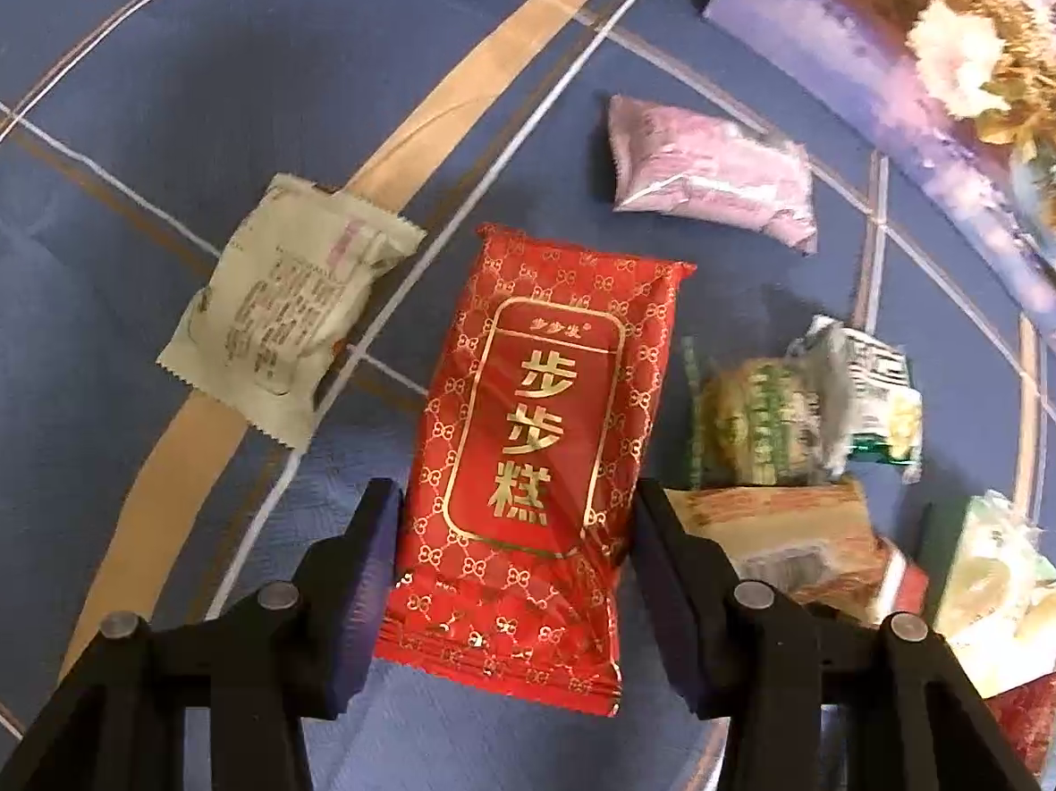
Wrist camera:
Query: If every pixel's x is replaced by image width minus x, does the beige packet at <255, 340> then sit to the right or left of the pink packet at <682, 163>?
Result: right
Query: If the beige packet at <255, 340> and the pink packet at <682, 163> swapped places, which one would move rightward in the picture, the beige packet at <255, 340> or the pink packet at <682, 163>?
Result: the beige packet
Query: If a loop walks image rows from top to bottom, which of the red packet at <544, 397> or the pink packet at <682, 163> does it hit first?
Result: the pink packet
